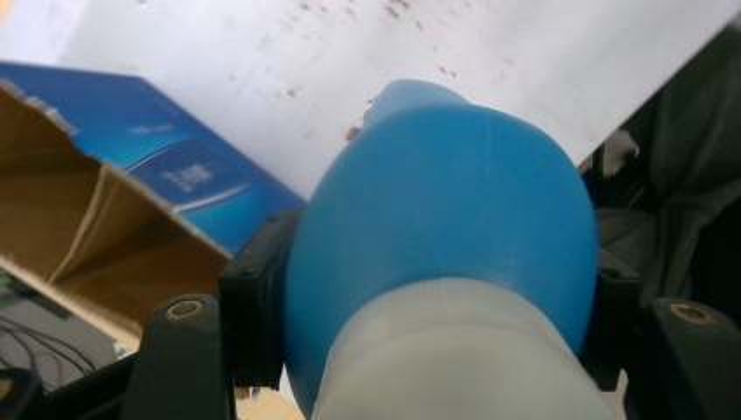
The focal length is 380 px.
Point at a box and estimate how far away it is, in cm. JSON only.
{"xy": [147, 186], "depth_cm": 23.1}
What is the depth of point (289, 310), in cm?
7.9
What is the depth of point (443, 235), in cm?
6.7
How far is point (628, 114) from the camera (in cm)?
35.9
